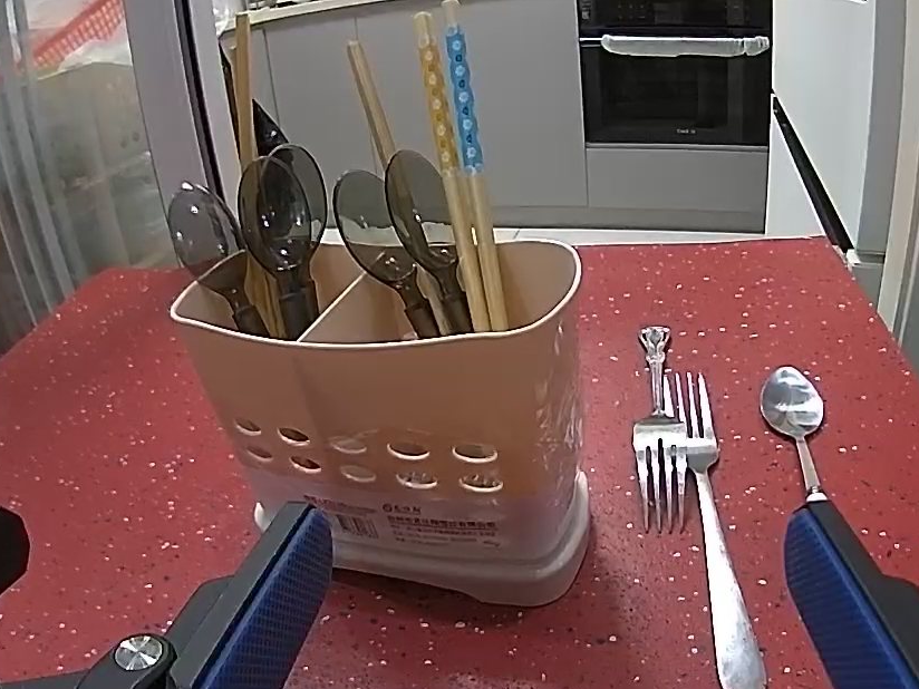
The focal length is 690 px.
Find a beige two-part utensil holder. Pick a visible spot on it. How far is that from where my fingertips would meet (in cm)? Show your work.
Where the fingertips would meet: pixel (560, 522), depth ≈ 12.9 cm
Beige two-part utensil holder: pixel (439, 454), depth ≈ 23.5 cm
Ahead = object depth − fingertip depth = 23.5 − 12.9 = 10.6 cm
Right of the fingertips ≈ -4.1 cm
Down from the fingertips ≈ 0.6 cm
Straight-line distance = √(ahead² + right² + down²) = √(10.6² + (-4.1)² + 0.6²) = 11.4 cm
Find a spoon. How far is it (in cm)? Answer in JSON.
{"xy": [786, 398], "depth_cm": 36.0}
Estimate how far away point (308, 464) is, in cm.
25.4
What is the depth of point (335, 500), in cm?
26.1
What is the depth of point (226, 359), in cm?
23.1
